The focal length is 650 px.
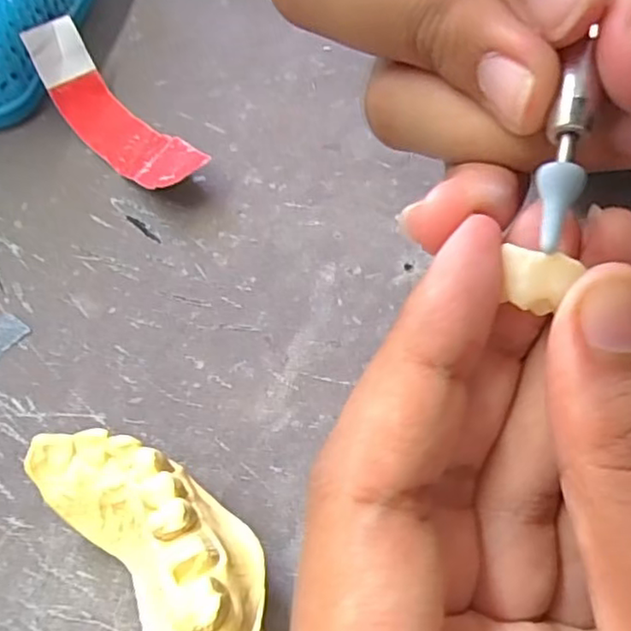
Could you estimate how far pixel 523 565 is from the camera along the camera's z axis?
0.317 ft

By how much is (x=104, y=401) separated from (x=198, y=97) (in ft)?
0.404

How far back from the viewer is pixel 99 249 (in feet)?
0.702

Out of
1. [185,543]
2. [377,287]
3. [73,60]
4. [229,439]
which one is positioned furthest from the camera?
[73,60]

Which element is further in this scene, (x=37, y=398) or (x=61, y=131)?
(x=61, y=131)

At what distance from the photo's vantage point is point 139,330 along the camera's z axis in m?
0.197

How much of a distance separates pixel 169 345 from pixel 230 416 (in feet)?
0.100

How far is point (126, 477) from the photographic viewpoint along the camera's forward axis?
15.5 cm

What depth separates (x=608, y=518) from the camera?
7.7 centimetres

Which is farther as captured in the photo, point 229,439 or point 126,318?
point 126,318

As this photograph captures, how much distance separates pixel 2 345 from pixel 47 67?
0.331 ft

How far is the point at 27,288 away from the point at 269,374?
84 mm

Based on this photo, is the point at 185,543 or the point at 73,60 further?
the point at 73,60

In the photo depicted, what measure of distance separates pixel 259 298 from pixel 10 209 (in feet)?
0.311

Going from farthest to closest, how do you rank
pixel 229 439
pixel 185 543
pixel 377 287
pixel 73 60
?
1. pixel 73 60
2. pixel 377 287
3. pixel 229 439
4. pixel 185 543

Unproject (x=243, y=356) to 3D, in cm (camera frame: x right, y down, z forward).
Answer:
(-2.1, 1.2, 19.0)

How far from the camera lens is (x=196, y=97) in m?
0.247

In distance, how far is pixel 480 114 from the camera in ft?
0.338

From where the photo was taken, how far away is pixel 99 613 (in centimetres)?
15.7

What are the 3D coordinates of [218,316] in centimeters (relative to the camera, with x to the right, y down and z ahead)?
(-2.9, 0.0, 19.8)

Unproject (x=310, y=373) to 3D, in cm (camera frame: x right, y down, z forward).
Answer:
(-0.1, 1.7, 18.6)

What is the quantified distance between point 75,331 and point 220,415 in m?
0.054

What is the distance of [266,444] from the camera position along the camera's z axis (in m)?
0.176
